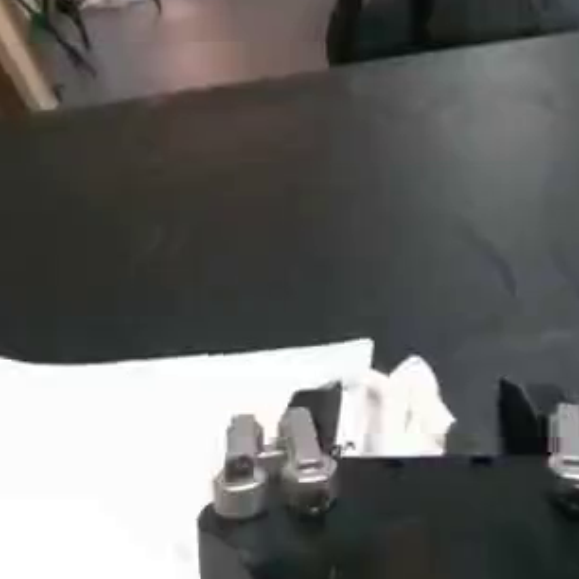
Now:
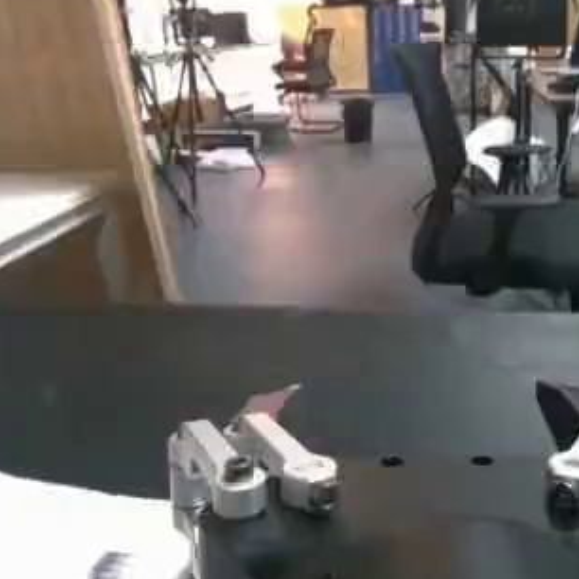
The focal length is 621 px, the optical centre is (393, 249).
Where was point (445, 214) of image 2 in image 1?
[355, 5]
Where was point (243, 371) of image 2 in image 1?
[93, 172]
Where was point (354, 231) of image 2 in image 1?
[270, 52]
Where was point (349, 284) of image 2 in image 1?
hidden
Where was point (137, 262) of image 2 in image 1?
[5, 104]
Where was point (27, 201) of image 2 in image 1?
out of view
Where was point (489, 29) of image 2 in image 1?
out of view
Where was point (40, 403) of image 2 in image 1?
out of view
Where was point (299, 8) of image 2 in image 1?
out of view
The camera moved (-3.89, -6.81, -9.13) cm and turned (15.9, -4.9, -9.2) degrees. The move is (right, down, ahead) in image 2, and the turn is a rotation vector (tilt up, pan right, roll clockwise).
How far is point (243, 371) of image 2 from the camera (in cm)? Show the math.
Same point in image 1: (93, 172)
Lens distortion: small
Corrected for the turn = (93, 172) rotated by (-15.9, 4.9, 9.2) degrees = (159, 303)
Parallax in x = 159 − 243 = -84 px
Pixels from centre = 159 − 393 = -234 px
Depth = (focal length × move right − pixels from centre × move ahead) / parallax = (621 × (-3.89) − (-234) × (-9.13)) / (-84) = (-2415.69 − 2136.42) / (-84) = -4552.11 / (-84) = 54.2 cm
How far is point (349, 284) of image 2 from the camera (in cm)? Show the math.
Same point in image 1: hidden, so can't triangulate
Depth by eye ≈ 277.7 cm
